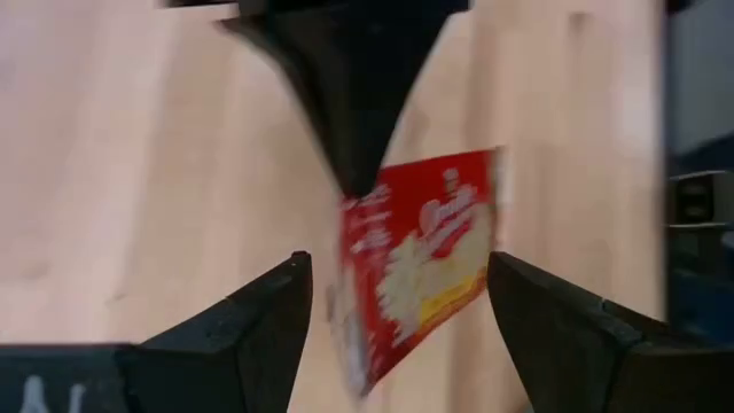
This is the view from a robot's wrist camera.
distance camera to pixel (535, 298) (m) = 0.08
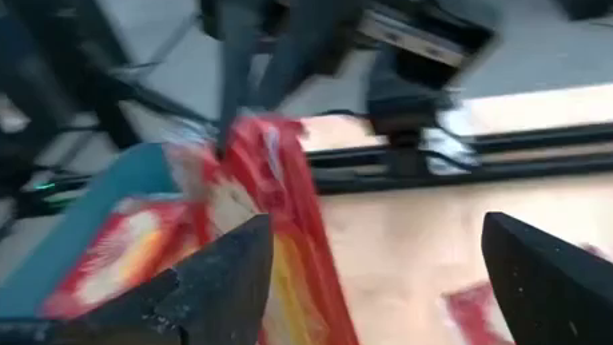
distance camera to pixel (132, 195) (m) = 0.55
